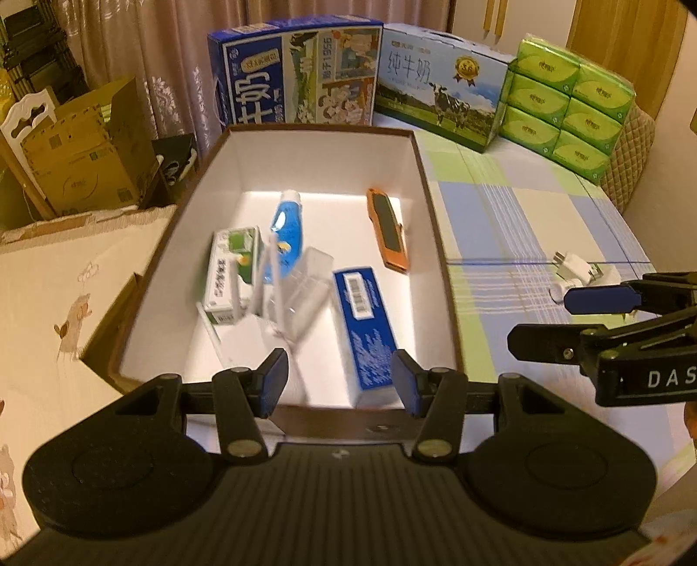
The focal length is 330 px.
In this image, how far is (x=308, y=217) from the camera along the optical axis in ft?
1.45

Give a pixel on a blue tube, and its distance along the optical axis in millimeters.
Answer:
(285, 227), 406 millimeters

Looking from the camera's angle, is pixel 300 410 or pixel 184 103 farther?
pixel 184 103

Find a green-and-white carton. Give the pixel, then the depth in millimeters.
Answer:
(231, 270), 343 millimeters

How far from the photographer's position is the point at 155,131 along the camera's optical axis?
4.604ft

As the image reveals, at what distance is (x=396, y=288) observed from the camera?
1.228 ft

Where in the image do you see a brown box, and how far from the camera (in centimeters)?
[431, 227], 28.0 centimeters

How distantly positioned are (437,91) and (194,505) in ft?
2.18

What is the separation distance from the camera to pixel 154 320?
0.24 meters

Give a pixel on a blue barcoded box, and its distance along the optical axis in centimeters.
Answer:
(366, 322), 27.2 centimeters

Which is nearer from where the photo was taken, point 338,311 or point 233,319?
point 338,311

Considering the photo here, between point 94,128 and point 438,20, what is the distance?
142.0 centimetres

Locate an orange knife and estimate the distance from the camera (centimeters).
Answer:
[388,231], 40.5 centimeters

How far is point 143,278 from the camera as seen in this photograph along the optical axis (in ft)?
0.77

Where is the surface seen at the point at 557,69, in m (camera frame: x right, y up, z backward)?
(0.430, 0.410, -0.435)

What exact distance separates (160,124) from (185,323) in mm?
1569

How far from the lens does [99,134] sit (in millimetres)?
705

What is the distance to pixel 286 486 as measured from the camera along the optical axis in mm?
49

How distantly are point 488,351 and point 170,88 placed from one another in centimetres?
167.7

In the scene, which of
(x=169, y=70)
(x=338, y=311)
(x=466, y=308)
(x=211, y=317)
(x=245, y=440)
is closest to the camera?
(x=245, y=440)

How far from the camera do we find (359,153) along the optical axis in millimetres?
412

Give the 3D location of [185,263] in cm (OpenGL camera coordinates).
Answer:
(-15.6, 1.3, -30.3)

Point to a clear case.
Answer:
(307, 288)
